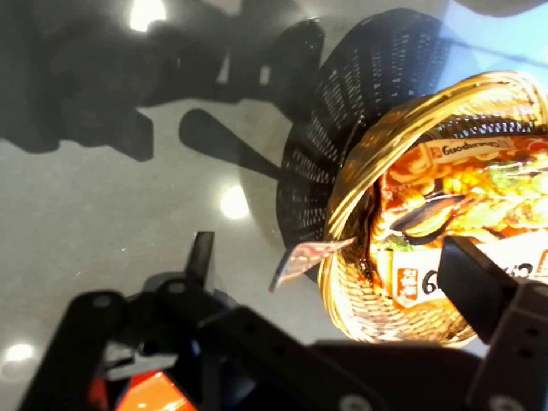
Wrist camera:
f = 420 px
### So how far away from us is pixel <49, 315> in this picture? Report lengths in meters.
0.239

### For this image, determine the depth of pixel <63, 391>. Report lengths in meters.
0.077

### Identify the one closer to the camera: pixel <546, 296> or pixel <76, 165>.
pixel <546, 296>

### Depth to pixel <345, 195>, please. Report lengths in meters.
0.208

